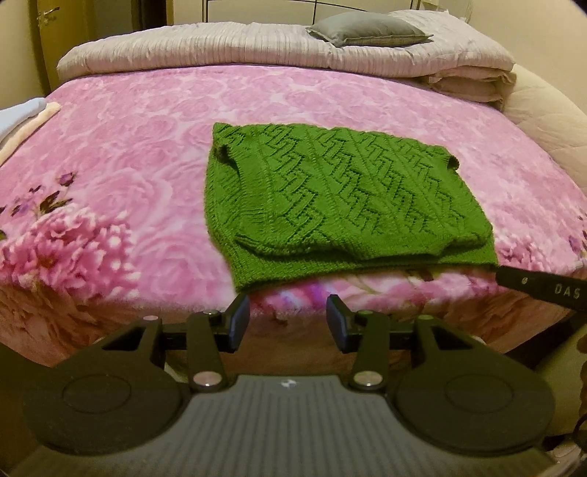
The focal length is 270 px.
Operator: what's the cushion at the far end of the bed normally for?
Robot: It's for resting your head on or leaning against.
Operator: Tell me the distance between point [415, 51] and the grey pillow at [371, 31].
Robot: Measured point to point, point [415, 51] and the grey pillow at [371, 31] are 17.9 centimetres apart.
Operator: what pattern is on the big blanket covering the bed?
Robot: large flowers
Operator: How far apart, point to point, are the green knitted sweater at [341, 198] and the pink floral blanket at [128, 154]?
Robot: The actual distance between the green knitted sweater at [341, 198] and the pink floral blanket at [128, 154] is close to 35.4 centimetres.
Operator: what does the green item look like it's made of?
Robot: knitted yarn, maybe wool
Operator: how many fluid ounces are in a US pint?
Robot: A US pint is 16 US fluid ounces.
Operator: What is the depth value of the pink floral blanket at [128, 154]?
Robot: From where the picture was taken, the pink floral blanket at [128, 154] is about 39.7 centimetres away.
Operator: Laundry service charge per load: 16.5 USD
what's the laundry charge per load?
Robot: 16.5 USD
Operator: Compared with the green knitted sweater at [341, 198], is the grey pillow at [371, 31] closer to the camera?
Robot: nope
